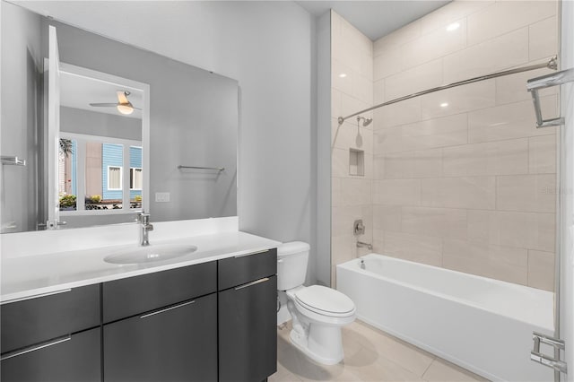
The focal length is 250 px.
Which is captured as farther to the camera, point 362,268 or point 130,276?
point 362,268

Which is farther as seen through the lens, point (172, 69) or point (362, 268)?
point (362, 268)

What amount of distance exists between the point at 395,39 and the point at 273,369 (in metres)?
3.26

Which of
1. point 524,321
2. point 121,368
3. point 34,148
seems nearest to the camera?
point 121,368

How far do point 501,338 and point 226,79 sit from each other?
8.20 ft

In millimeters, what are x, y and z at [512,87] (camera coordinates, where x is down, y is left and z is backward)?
(-826, -1799, -2004)

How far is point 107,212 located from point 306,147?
169 centimetres

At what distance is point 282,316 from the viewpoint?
224cm

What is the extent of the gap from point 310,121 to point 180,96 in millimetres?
1263

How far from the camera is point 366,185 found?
2.85m

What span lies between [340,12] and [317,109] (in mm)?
956

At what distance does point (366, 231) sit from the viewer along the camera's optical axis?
285 centimetres

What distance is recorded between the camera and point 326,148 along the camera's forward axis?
2.50 meters

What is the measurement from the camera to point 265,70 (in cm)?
211

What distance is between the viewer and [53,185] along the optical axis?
1.27 m

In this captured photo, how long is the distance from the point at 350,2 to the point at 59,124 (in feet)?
8.19

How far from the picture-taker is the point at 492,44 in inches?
83.8

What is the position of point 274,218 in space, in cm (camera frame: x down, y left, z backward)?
(24, 10, -217)

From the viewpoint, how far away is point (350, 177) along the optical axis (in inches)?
104

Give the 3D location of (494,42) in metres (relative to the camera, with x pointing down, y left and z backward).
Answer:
(-1.25, -1.75, -2.12)

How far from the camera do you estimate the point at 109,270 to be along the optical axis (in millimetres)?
1016

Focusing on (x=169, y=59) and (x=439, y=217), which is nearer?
(x=169, y=59)

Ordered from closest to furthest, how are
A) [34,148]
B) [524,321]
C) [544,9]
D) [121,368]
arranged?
[121,368], [34,148], [524,321], [544,9]
